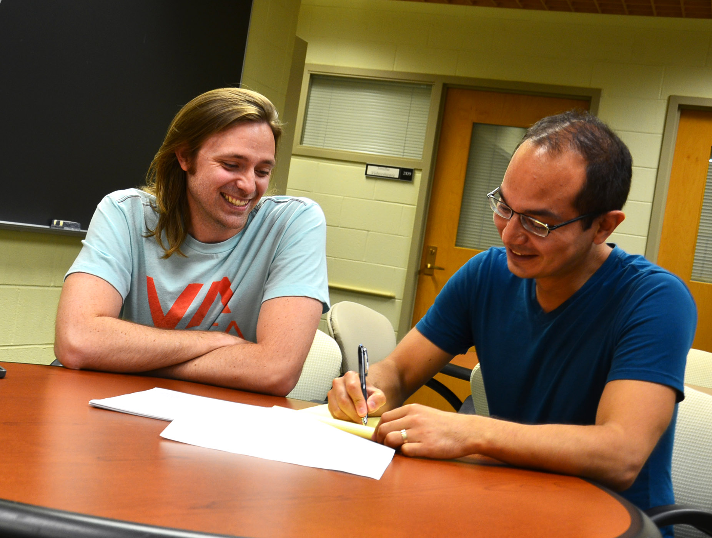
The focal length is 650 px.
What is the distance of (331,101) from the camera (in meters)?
5.41

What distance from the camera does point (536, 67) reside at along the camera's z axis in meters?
4.91

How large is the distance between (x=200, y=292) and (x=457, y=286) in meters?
0.64

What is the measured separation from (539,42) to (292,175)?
2.21 metres

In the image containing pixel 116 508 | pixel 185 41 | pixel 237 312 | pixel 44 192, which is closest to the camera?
pixel 116 508

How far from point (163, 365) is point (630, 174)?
1.04m

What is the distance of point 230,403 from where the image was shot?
1122 millimetres

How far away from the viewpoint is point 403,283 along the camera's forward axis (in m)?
5.12

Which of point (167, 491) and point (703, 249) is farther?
point (703, 249)

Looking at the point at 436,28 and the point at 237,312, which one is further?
the point at 436,28

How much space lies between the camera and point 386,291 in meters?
5.17

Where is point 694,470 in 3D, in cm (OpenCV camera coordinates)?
(78, 47, 150)

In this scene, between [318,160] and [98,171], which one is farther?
[318,160]

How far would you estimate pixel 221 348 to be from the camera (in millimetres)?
1405

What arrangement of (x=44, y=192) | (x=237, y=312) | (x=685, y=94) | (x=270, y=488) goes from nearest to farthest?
1. (x=270, y=488)
2. (x=237, y=312)
3. (x=44, y=192)
4. (x=685, y=94)

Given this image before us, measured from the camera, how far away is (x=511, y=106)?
5.00 m

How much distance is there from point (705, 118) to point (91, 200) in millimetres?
4123

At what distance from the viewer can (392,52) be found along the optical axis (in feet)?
17.0

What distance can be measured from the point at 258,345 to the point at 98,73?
6.73 feet

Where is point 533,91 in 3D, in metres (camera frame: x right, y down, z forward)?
(1.34, -1.34, 4.90)

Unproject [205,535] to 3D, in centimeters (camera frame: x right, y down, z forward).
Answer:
(-13, 24, 58)

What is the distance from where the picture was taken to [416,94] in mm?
5211

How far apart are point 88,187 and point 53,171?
0.20 m
